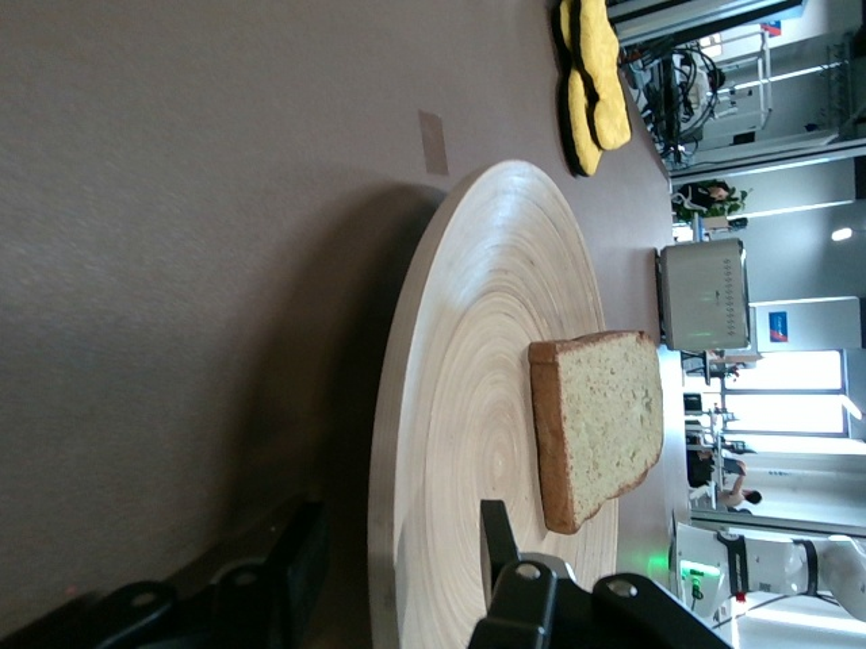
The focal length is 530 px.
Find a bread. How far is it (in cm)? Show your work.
Pixel: (597, 381)
Edge pixels: (590, 334), (607, 500)
Apparent size = sqrt((607 - 590)^2 + (500 - 334)^2) = 167 px
Real size: about 10.8 cm
Distance from the camera = focal length * real size / apparent size = 530 * 10.8 / 167 = 34.3 cm
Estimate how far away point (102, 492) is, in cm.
11.0
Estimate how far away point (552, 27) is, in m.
0.481
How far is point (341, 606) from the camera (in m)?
0.177
